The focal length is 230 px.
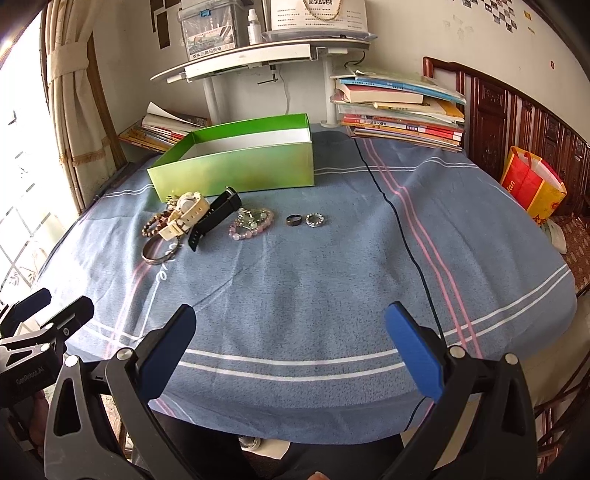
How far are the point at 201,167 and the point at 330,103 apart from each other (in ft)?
1.432

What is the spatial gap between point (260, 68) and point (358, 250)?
0.629 meters

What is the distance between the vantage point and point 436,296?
185 millimetres

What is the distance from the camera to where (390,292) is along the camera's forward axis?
0.196 meters

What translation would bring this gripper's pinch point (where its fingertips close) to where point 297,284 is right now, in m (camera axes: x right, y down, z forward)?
(0.004, 0.006, 0.088)

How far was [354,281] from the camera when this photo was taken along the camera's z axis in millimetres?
210

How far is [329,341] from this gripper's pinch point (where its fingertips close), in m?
0.070

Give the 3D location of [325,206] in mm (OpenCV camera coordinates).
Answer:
(46, -46, 305)

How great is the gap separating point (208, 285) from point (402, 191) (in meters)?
0.283

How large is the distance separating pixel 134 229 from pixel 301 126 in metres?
0.393

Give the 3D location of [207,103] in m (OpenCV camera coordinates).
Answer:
(-0.252, -0.404, 0.555)

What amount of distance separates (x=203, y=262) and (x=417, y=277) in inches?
9.28

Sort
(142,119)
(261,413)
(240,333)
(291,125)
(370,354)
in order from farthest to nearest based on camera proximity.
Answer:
1. (142,119)
2. (291,125)
3. (240,333)
4. (370,354)
5. (261,413)

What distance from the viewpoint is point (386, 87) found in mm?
375

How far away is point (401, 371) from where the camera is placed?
0.142 meters

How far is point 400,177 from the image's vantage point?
346mm

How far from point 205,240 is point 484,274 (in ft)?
1.134

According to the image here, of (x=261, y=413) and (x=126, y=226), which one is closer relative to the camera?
(x=261, y=413)

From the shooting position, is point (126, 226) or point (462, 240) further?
point (126, 226)

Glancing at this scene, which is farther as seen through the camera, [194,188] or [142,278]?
[194,188]

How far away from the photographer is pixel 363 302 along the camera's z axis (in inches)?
7.62

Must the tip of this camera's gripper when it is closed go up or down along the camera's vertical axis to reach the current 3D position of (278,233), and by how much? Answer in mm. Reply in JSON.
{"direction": "up", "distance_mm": 44}

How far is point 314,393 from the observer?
0.461 feet

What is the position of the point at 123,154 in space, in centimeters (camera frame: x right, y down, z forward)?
(-53.1, -27.0, 53.4)

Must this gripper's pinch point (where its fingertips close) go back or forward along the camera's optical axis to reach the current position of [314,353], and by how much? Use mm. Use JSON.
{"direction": "forward", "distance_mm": 35}

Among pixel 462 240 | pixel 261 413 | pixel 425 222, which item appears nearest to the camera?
pixel 261 413

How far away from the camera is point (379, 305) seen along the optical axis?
7.41 inches
